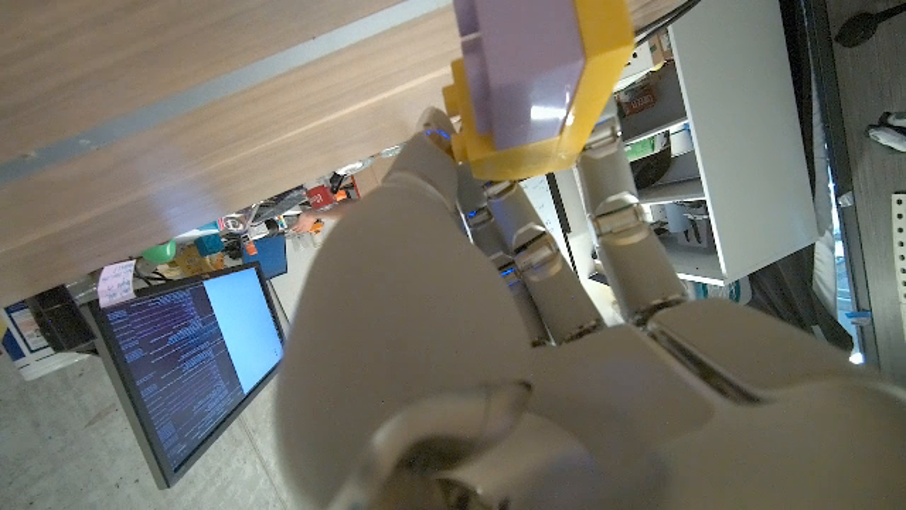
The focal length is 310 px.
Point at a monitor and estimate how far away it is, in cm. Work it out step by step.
Pixel: (191, 360)
Opposite edges: (169, 284), (229, 423)
Span in the image = sqrt((229 - 169)^2 + (423 - 284)^2) = 151 px
True span: about 36.4 cm
Depth = focal length * true span / span in the image = 310 * 36.4 / 151 = 74.7 cm
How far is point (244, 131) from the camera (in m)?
0.241
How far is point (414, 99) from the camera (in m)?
0.317
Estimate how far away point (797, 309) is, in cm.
153.2
